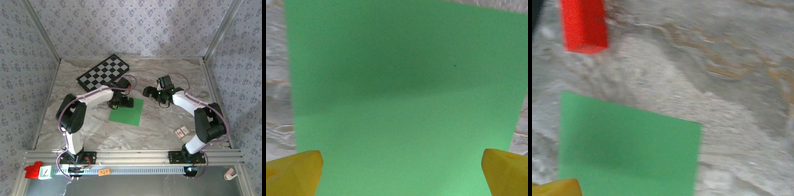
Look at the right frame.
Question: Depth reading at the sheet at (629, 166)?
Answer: ~21.9 cm

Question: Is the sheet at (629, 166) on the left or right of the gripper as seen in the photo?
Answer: Left

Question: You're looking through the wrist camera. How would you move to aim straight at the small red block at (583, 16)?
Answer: Left by 9.4 cm, up by 5.5 cm

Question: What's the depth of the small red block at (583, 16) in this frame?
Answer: ~20.4 cm

